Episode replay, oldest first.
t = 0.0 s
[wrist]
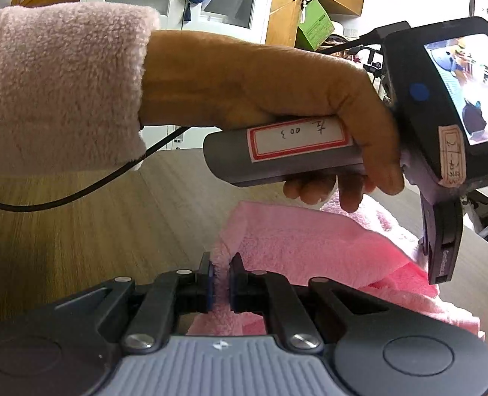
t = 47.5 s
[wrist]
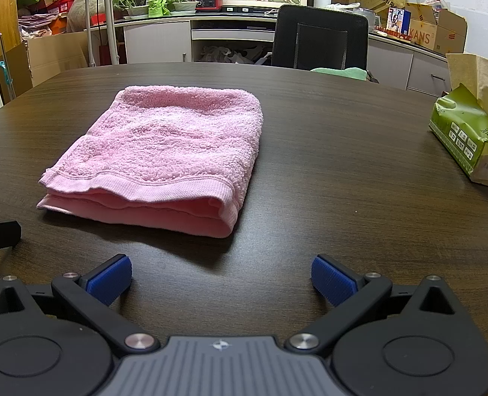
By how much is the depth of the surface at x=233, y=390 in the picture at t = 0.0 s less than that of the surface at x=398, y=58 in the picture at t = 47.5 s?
1213 mm
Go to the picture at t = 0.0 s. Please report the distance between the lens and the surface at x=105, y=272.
209 mm
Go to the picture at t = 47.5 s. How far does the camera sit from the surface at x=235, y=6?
1584 mm
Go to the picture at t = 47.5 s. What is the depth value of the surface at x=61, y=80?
484 mm
